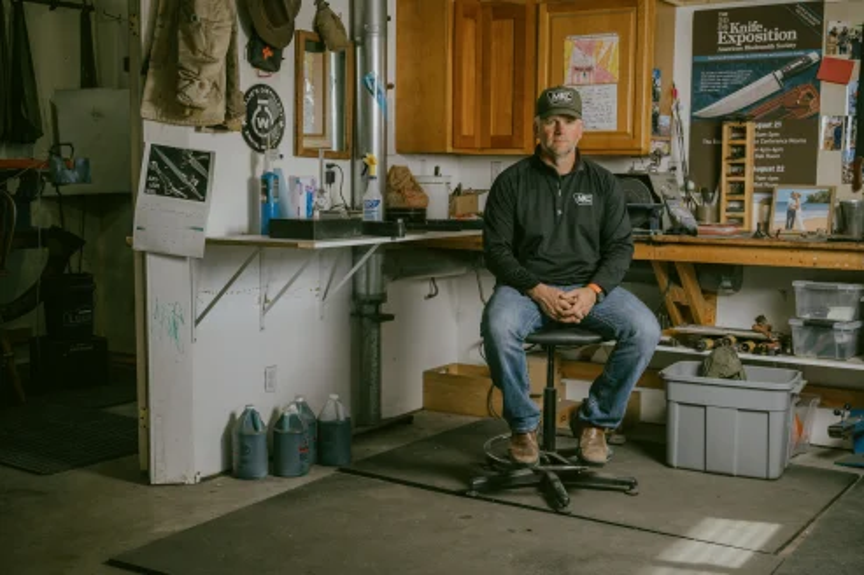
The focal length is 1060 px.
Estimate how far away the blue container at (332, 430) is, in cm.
421.1
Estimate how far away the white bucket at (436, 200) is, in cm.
496.9
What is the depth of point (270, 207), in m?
4.02
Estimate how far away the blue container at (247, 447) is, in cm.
403.1
